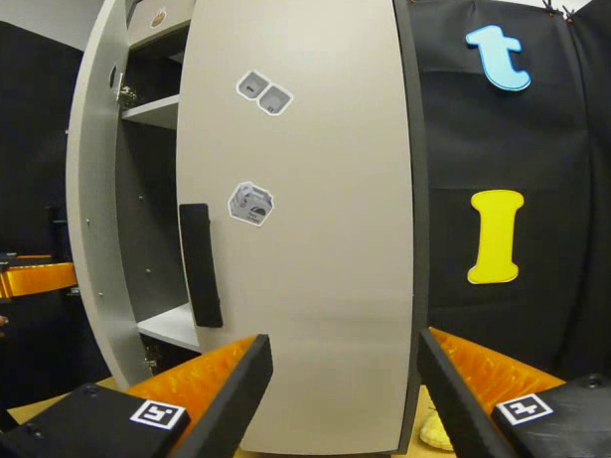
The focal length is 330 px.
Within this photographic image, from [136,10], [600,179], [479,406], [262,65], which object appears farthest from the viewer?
[600,179]

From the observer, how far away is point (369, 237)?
304 millimetres

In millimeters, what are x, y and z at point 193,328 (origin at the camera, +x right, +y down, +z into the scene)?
(-215, 218, 555)

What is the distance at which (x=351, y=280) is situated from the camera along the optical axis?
0.31 meters

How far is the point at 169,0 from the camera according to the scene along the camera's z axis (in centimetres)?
40.0

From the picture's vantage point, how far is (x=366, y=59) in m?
0.28

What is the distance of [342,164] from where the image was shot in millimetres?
297

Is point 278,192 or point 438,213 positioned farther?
point 438,213

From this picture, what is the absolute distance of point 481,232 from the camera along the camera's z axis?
82.6cm

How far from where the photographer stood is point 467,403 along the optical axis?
77mm

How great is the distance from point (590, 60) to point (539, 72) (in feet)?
0.69

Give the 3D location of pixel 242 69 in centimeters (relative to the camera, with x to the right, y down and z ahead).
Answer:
(-7.1, -18.9, 29.3)

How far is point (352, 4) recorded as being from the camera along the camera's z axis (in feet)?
0.89

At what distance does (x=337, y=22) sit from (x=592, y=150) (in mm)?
912

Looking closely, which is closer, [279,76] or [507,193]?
[279,76]

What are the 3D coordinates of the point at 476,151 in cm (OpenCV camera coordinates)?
(49.4, -24.6, 79.9)

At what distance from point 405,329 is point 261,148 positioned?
0.26 m

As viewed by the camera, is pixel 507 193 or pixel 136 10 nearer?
pixel 136 10

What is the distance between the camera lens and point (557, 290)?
0.76 m

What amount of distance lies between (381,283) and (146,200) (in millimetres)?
481

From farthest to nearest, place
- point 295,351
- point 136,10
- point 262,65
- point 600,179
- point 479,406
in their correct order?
point 600,179, point 136,10, point 295,351, point 262,65, point 479,406

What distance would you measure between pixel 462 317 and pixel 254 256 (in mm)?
827

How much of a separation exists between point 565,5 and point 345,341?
144.4 centimetres
